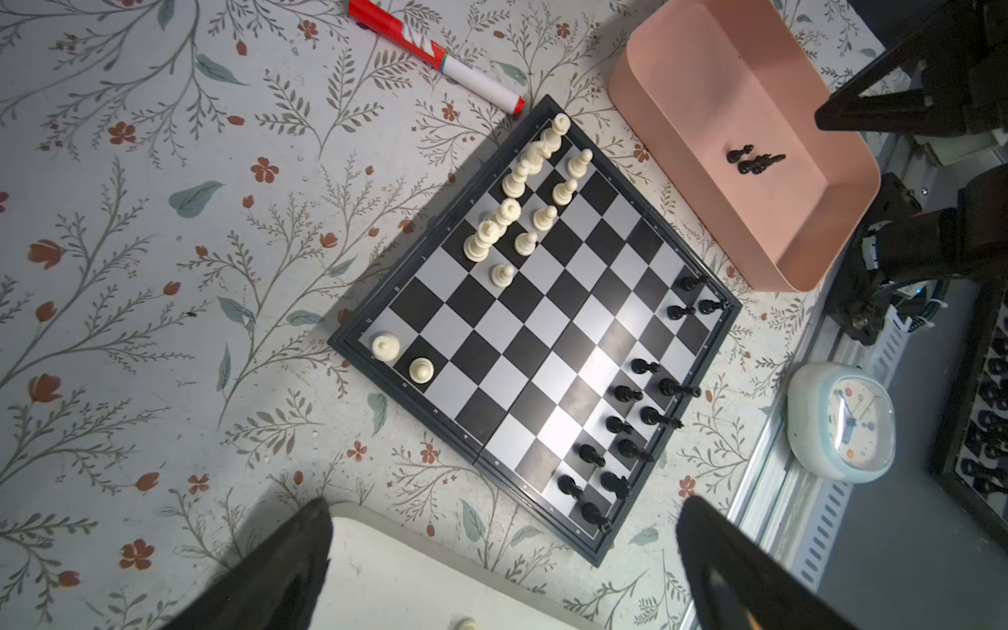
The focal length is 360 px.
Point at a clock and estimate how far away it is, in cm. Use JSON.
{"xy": [841, 418], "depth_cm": 33.4}
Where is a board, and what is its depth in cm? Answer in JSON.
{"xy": [529, 348], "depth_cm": 26.7}
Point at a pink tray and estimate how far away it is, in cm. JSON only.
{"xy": [715, 84], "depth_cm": 36.7}
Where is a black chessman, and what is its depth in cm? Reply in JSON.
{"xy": [628, 449], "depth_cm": 27.6}
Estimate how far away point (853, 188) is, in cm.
38.3
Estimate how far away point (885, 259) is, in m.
0.381
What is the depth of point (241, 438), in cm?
23.0
